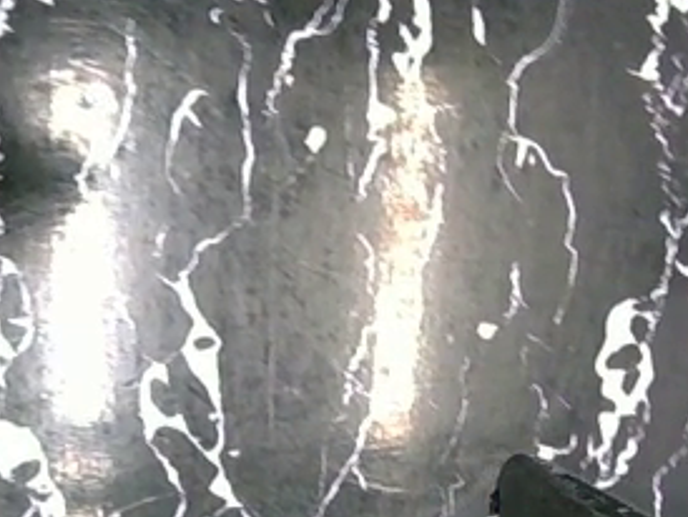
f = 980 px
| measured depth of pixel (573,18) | 31.0 centimeters. |
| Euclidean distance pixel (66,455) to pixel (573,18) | 19.9 centimeters. |
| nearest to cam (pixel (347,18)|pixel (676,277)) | Pixel (347,18). |
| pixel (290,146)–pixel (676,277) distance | 15.9 centimeters. |
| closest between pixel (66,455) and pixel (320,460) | Pixel (66,455). |
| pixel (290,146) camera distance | 27.7 centimeters. |
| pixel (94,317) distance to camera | 26.2 centimeters. |
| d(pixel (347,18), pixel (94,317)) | 10.7 centimeters. |
